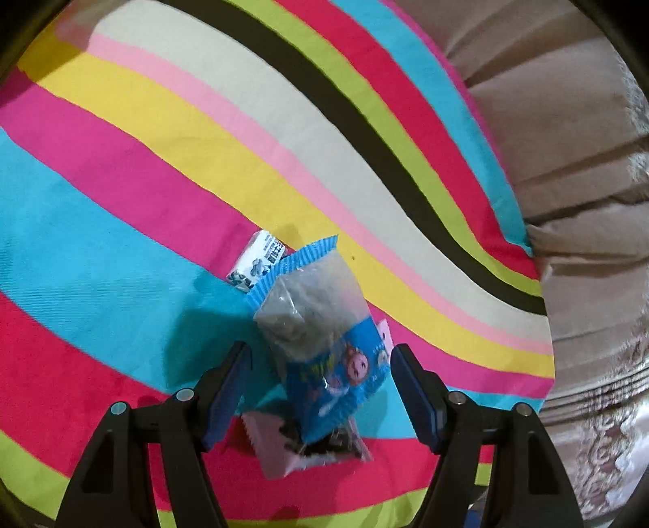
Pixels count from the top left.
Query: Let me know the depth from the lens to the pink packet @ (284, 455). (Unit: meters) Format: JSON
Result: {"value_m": 0.097}
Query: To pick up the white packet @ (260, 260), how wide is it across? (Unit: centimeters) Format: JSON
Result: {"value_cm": 1.6}
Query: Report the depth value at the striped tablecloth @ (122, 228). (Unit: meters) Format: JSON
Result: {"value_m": 0.089}
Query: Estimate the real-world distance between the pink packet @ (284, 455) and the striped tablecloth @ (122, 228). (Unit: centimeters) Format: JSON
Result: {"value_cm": 13.3}
